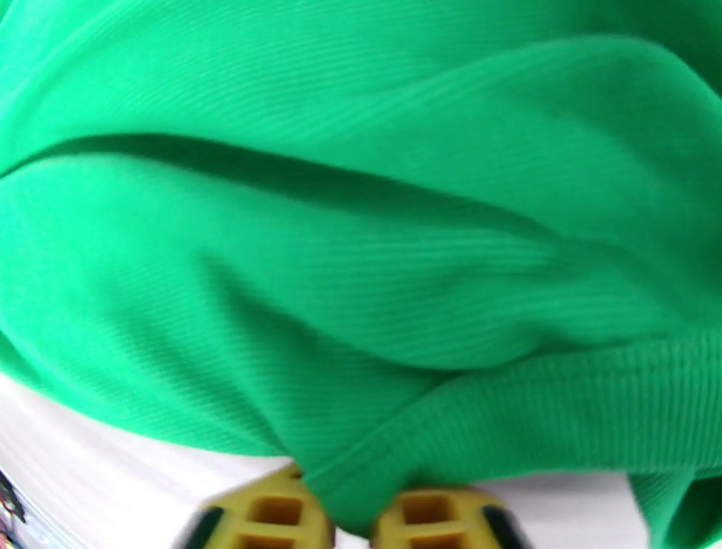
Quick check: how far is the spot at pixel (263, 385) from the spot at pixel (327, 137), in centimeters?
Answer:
5.2 cm.
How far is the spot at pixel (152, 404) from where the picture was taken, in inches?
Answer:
3.8 in.
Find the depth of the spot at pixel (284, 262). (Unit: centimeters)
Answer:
7.5 cm.
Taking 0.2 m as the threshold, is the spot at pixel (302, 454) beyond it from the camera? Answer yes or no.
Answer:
No.
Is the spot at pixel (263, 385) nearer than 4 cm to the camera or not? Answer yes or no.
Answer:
No.
